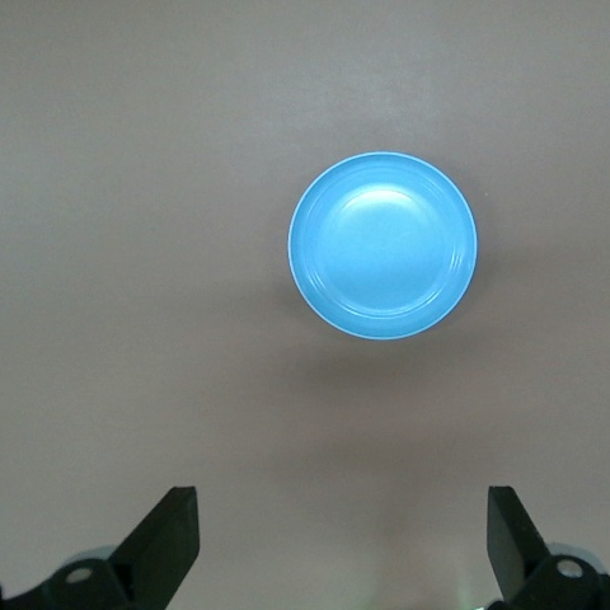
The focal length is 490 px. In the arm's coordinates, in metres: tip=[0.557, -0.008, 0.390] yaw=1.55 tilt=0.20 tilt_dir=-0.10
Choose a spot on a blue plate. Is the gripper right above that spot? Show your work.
Blue plate: pixel (383, 245)
Spot straight below the gripper: (370, 266)
Error right in the image: about 0.015 m
Error up in the image: about 0.021 m
Image right, in the arm's axes = (cos(yaw), sin(yaw)) = (cos(1.55), sin(1.55)) = (0.021, 1.000)
Image up, in the arm's axes = (-sin(yaw), cos(yaw)) = (-1.000, 0.021)
Move = error right * image right + error up * image up = 0.015 * (0.021, 1.000) + 0.021 * (-1.000, 0.021) = (-0.021, 0.015) m
New position = tip + move = (0.557, -0.008) + (-0.021, 0.015) = (0.536, 0.007) m
Length of the move = sqrt((-0.021)^2 + 0.015^2) = 0.026 m
Lined up (within 0.02 m)? 0.026 >= 0.02, so no
